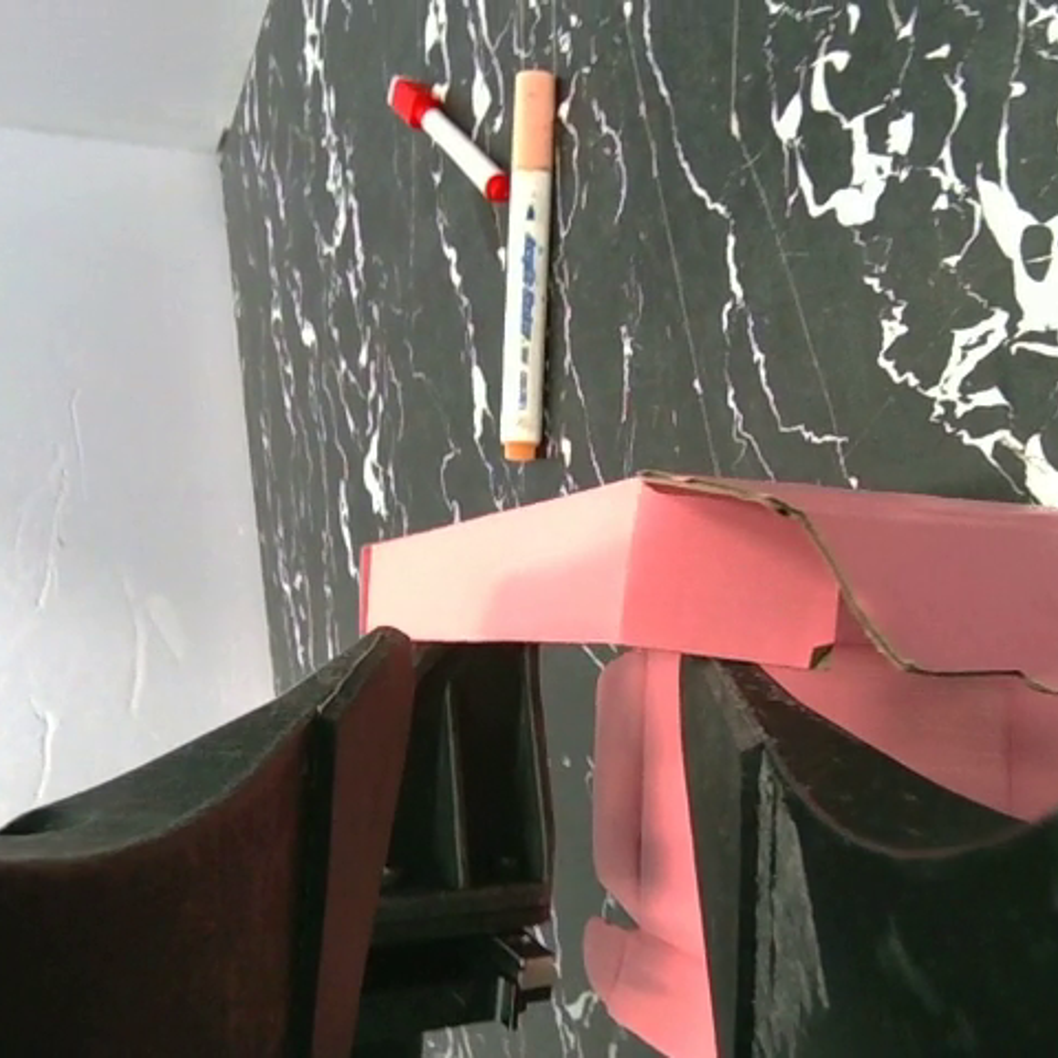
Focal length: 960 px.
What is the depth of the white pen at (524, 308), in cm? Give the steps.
Physical size ≈ 12.2 cm
Edge pixels: (518, 462), (535, 72)
Size in the image = √((535 − 518)² + (462 − 72)²) = 390 px
Distance = focal length × physical size / size in the image = 960 × 12.2 / 390 = 30.0 cm
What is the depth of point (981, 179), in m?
0.173
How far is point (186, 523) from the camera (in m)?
0.694
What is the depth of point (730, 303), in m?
0.234
